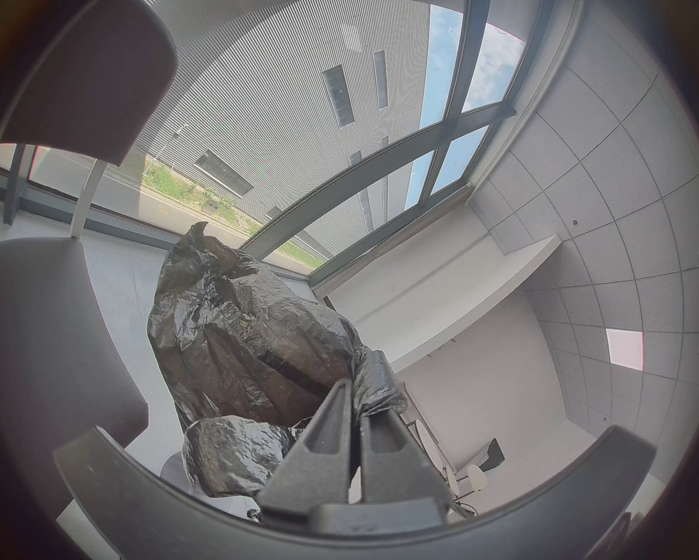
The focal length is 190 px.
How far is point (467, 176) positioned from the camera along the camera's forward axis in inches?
91.17

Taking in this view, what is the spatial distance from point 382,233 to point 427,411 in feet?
9.33

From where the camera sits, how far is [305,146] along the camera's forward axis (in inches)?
34.73

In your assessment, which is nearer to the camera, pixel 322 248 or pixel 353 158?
pixel 353 158

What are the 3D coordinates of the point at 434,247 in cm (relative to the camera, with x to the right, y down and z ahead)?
(133.6, -52.5, 279.4)

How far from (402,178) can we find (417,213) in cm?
99.8

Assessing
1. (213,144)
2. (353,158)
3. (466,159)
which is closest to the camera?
(213,144)

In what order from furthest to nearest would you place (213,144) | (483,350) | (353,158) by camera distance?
(483,350) > (353,158) > (213,144)

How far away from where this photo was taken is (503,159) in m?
1.58

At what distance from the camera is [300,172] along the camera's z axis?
3.424ft

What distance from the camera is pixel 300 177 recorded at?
42.36 inches

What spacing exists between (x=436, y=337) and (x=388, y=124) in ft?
5.68

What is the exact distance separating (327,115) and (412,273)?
2450 mm

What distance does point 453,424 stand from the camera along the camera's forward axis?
2.32m

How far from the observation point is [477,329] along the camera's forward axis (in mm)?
2433

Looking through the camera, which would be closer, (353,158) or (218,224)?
(218,224)

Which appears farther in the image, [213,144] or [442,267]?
[442,267]

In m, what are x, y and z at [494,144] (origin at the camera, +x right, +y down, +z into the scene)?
(1.686, -1.592, 1.533)

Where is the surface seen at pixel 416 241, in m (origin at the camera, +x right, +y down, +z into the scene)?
(1.057, -0.629, 2.845)

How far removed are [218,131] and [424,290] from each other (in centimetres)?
290.5

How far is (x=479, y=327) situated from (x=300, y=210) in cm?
283.5

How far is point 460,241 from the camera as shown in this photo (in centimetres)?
272.4

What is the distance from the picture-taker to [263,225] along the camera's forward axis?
4.191 ft
